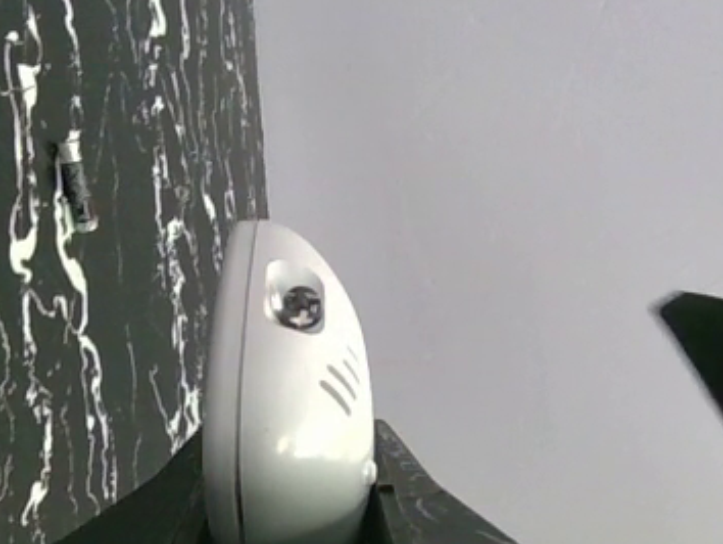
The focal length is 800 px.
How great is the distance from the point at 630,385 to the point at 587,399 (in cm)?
4.2

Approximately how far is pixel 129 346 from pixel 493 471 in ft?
1.518

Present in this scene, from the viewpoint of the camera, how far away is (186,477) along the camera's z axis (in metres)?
0.103

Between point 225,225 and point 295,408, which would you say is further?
point 225,225

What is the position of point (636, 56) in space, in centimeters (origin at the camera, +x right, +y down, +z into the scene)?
(25.9, -20.3, 78.7)

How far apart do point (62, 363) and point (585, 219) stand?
0.562 meters

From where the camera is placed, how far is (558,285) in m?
0.780

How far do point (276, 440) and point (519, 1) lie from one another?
784 mm

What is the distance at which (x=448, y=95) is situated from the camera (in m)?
0.806

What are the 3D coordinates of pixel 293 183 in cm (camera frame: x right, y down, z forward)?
(-7.1, -8.9, 81.7)

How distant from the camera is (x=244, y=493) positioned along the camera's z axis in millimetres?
88

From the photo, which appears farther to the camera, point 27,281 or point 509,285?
point 509,285

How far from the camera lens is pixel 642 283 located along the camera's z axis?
0.772 metres

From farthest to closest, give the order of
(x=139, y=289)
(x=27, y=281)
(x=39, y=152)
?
(x=139, y=289) → (x=39, y=152) → (x=27, y=281)

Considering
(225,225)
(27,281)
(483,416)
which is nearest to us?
(27,281)

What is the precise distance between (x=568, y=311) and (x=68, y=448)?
546 millimetres

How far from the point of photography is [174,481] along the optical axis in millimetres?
103

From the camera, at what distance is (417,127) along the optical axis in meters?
0.807

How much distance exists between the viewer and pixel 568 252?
0.782 meters

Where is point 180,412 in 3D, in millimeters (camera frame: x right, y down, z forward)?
(-113, 88, 488)

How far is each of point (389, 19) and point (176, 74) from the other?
0.340 meters

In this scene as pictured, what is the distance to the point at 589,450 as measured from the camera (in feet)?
2.518

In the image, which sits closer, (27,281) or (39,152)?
(27,281)
